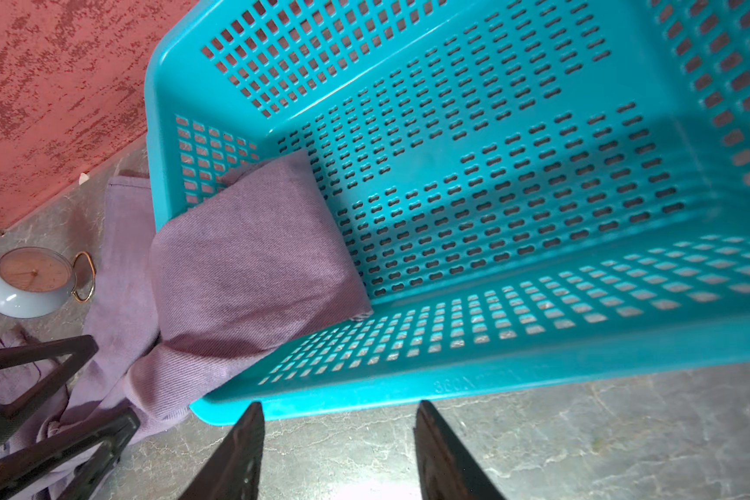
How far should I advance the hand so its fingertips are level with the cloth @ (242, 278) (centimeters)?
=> Around 10.7 cm.
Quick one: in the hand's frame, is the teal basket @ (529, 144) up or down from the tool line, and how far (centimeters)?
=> Up: 6.0 cm.
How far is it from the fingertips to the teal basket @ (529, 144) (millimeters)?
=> Around 211 mm.
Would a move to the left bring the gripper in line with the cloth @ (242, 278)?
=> Yes.
